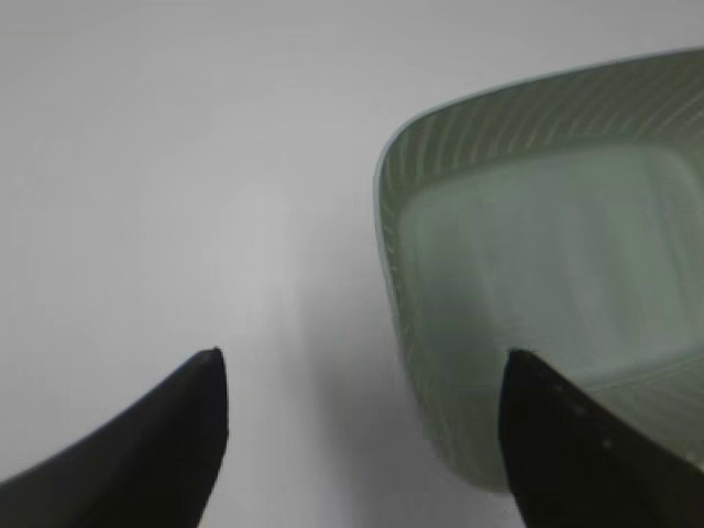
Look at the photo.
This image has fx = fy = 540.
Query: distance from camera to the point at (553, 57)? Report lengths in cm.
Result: 25.7 cm
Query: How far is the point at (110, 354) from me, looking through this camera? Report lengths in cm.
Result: 24.4 cm
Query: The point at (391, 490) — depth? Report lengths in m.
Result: 0.243 m
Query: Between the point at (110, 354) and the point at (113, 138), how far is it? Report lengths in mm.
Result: 100 mm
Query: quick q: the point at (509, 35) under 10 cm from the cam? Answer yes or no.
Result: No
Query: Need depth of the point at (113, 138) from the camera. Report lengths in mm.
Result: 255 mm
